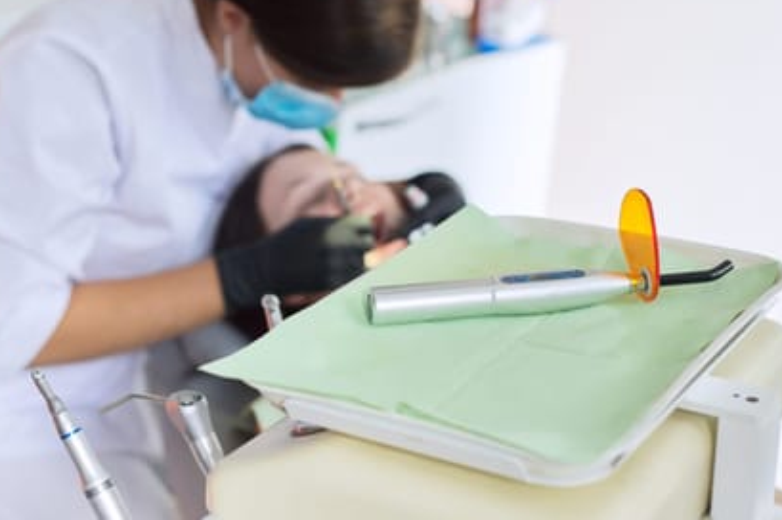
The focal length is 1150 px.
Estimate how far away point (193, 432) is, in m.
0.671
